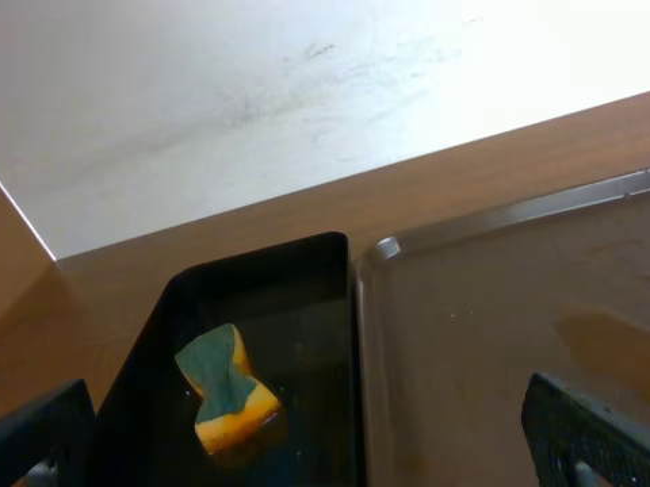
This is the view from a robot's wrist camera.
**right of the claw: the sponge at pixel column 239, row 406? Write 1 for yes and 0 for no.**
0

**Is the sponge at pixel column 239, row 406 still farther away than 20 cm along the line the tool tip is pointing? Write 1 for yes and 0 for no.**
0

**Seen from my wrist camera, is the sponge at pixel column 239, row 406 above or below my line, and how far?**
15.1 cm down.

